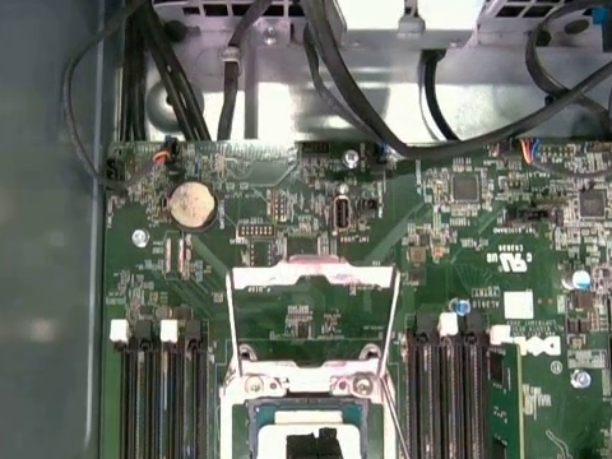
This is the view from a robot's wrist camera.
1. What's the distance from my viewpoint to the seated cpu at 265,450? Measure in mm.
206 millimetres
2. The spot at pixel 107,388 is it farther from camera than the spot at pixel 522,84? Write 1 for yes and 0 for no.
0
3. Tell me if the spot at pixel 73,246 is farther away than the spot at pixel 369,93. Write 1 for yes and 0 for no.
0
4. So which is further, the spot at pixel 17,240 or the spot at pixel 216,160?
the spot at pixel 216,160
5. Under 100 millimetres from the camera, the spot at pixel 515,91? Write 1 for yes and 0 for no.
0
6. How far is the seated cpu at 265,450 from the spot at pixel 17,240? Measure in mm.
127 millimetres
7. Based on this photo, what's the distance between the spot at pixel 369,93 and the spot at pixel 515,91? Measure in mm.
72 millimetres
